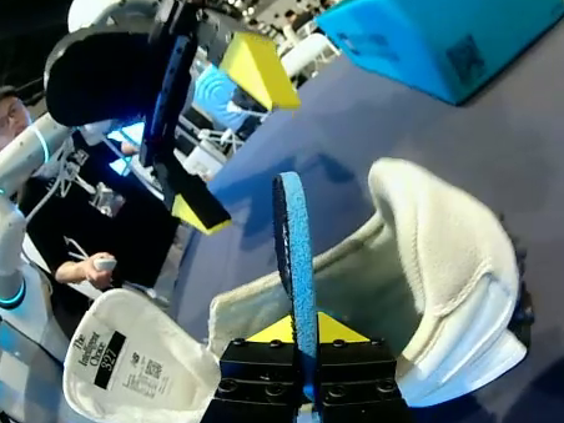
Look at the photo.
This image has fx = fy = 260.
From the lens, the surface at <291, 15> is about 355.0 cm away.
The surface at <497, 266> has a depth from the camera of 6.0 cm.
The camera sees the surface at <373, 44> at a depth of 29.0 cm.
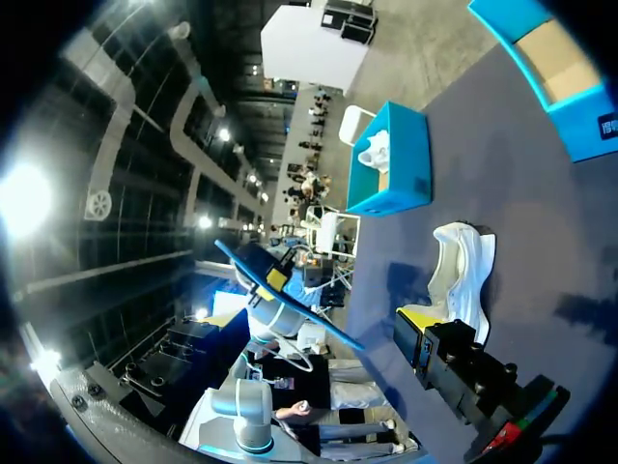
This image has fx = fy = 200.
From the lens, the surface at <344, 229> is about 408.0 cm away.
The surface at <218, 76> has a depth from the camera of 434.9 cm.
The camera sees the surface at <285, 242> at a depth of 366.5 cm.
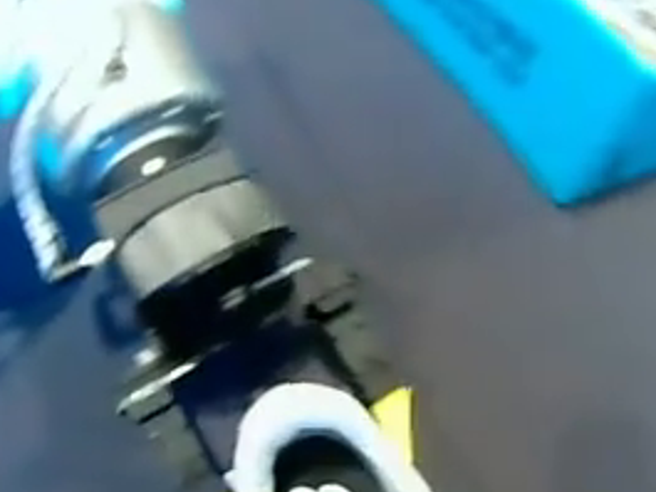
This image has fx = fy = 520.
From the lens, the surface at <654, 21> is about 40.4 cm away.
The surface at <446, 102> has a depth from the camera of 41.7 cm.
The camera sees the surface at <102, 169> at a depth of 22.3 cm.
